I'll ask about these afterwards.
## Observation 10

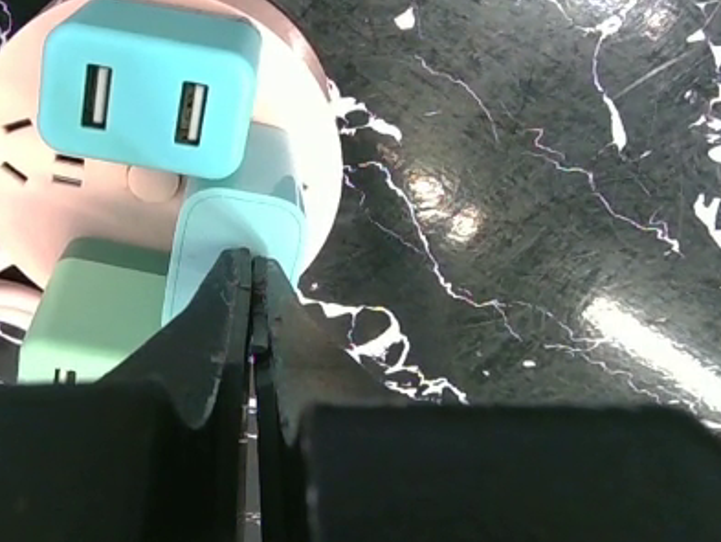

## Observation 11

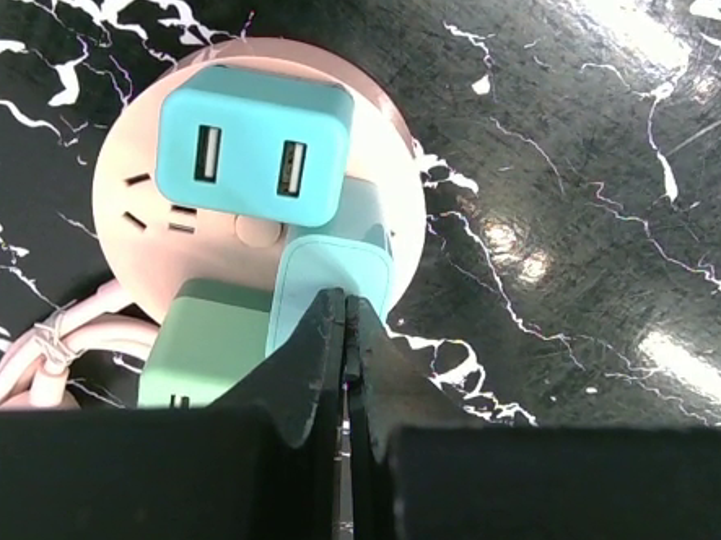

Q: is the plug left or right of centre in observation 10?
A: left
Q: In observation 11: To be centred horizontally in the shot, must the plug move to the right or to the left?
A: right
